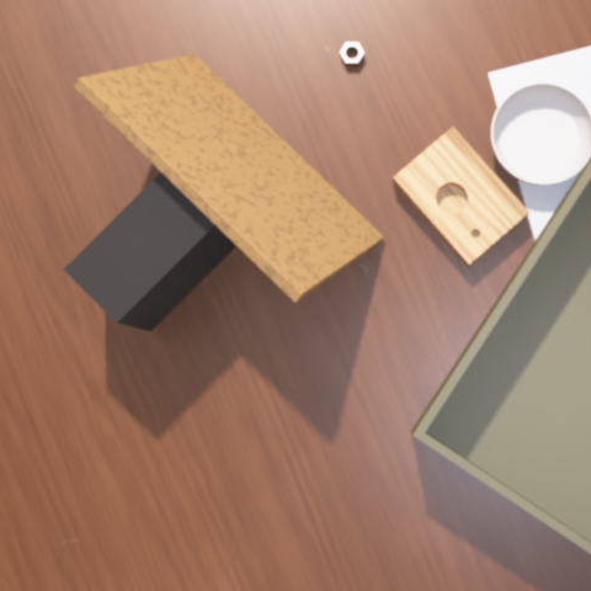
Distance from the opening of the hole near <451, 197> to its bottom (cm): 0.9
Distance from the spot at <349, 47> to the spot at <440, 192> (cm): 10.6
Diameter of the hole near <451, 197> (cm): 1.9
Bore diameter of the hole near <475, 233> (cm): 0.6
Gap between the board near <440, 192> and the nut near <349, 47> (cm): 6.9
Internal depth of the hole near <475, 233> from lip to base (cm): 0.5
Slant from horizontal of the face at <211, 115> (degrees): 57
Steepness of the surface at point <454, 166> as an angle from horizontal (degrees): 0
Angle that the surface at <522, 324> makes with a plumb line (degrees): 90
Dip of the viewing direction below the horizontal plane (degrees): 83
